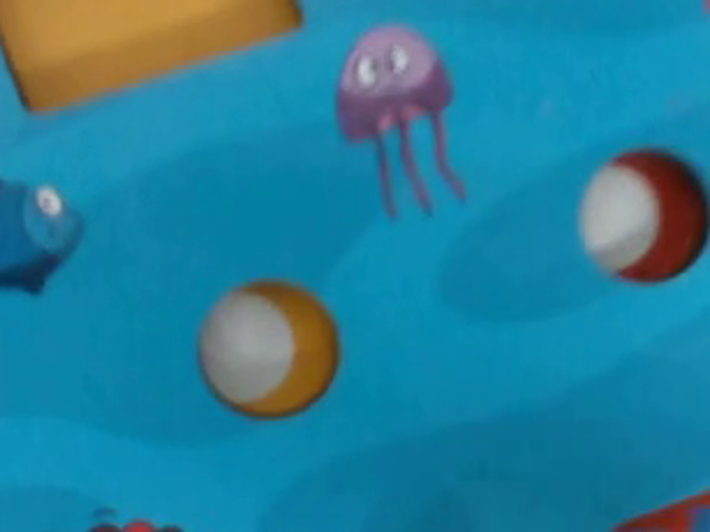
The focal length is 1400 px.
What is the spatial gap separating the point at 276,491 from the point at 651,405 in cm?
3.5

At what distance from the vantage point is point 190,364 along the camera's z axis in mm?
122

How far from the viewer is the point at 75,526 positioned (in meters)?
0.121

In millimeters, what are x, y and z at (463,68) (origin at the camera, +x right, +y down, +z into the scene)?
(10, -17, 124)

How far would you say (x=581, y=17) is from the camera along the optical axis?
4.95 inches

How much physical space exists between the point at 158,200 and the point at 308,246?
0.044 ft

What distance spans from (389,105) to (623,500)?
4.2 centimetres

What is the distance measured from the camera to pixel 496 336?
0.126 metres

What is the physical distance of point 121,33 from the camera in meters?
0.122

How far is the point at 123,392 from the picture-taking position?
0.121 metres

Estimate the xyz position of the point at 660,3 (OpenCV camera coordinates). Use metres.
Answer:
(0.027, -0.023, 0.127)

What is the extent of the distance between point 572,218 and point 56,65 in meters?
0.047

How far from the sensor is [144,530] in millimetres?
122

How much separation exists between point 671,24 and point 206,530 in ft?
0.200

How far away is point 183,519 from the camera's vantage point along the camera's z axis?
12.2cm

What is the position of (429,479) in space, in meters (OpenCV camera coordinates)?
(0.007, 0.019, 0.125)

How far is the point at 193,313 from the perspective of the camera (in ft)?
0.400
